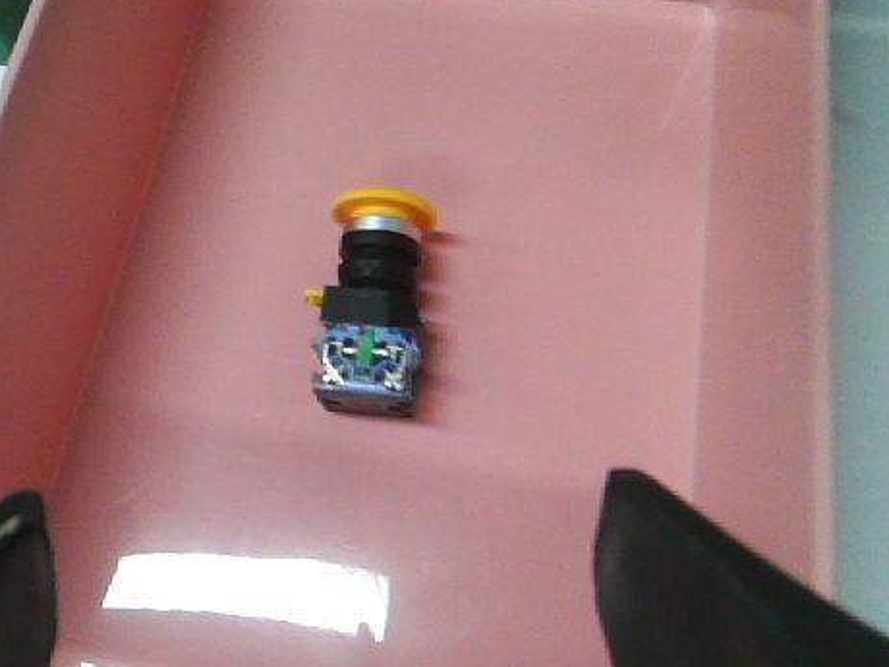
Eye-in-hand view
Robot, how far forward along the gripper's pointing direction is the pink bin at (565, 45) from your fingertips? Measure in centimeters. Estimated 30.8 cm.
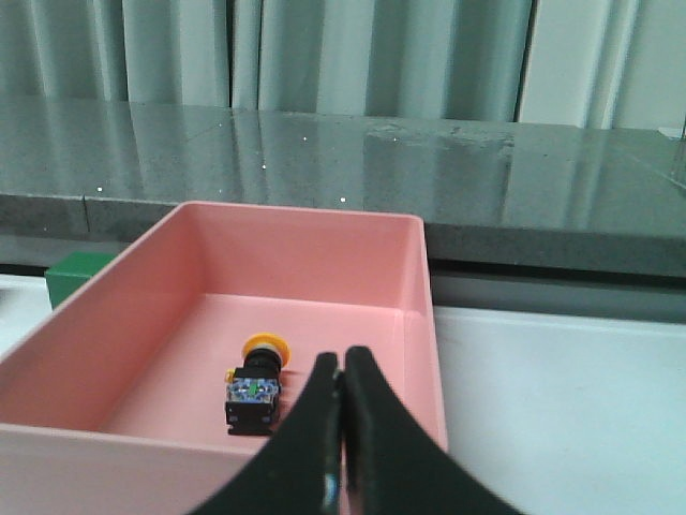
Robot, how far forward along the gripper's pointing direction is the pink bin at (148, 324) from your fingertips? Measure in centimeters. Estimated 29.8 cm.
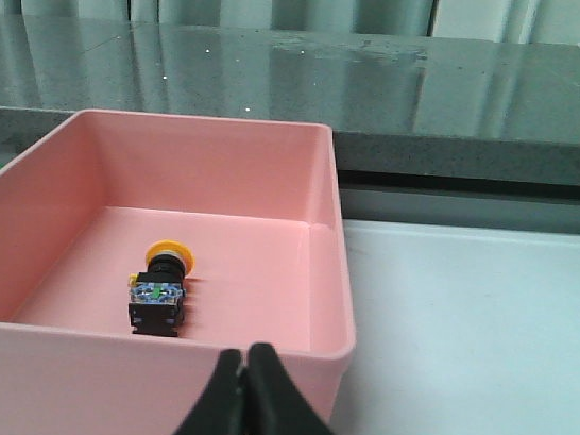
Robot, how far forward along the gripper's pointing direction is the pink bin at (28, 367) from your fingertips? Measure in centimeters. Estimated 10.7 cm.
